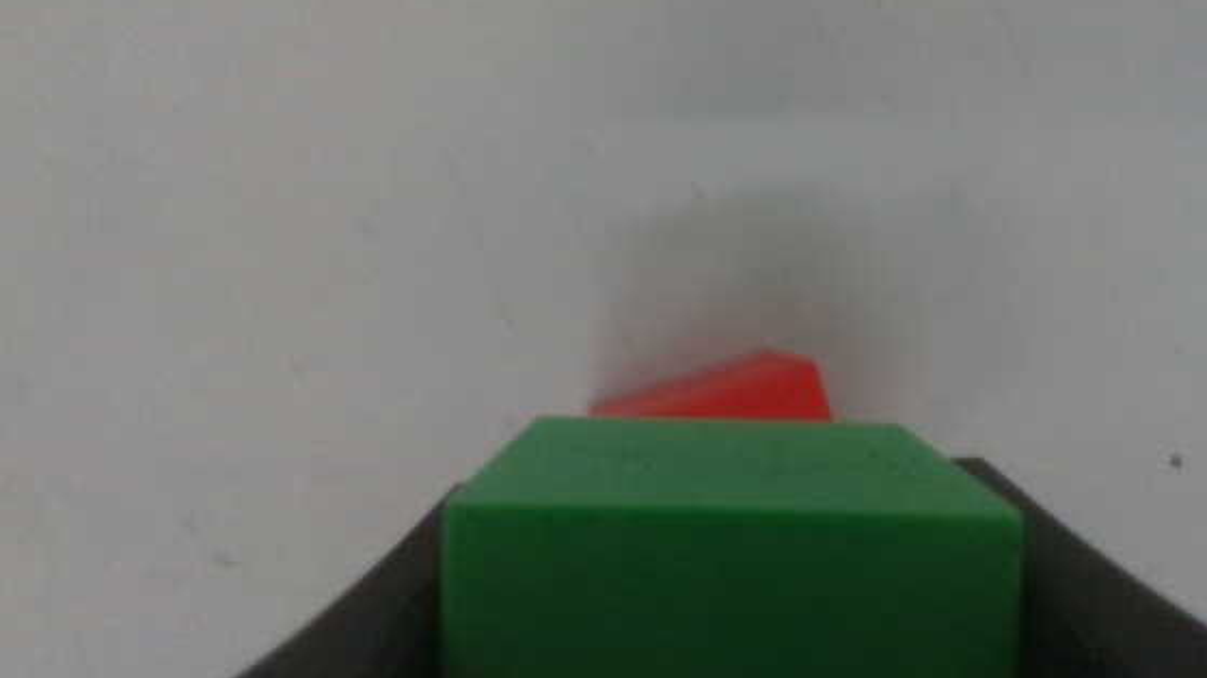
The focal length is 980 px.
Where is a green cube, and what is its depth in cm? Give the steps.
Position in the image: (707, 551)
Edge pixels: (443, 550), (1020, 550)
Apparent size = 1020 − 443 = 577 px
Physical size ≈ 5.5 cm
Distance = focal length × physical size / apparent size = 980 × 5.5 / 577 = 9.3 cm
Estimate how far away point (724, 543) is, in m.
0.100
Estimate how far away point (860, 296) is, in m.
0.268
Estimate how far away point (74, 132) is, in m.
0.236
